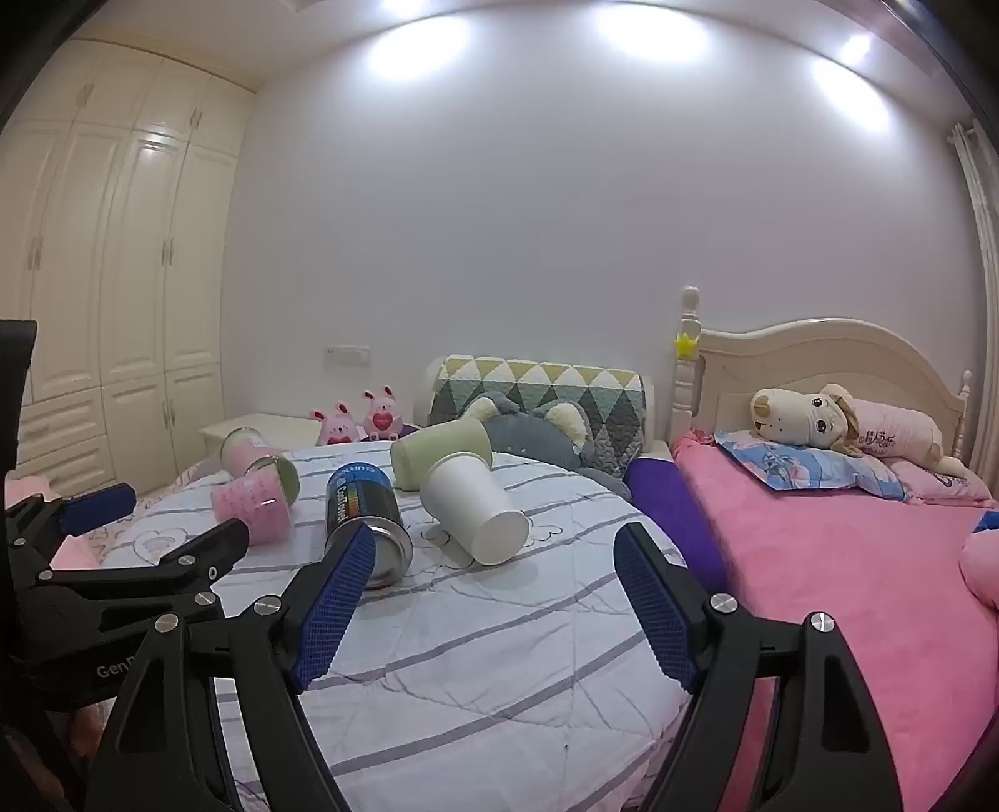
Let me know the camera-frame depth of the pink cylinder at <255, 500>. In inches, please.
I'd estimate 11 inches.
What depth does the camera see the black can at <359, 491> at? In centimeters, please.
The depth is 28 centimeters.
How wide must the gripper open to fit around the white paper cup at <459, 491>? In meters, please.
My estimate is 0.06 meters.
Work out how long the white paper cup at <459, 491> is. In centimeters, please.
Probably 10 centimeters.
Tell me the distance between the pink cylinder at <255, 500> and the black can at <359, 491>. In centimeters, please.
roughly 10 centimeters
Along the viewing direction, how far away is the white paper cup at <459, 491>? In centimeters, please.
Approximately 31 centimeters.
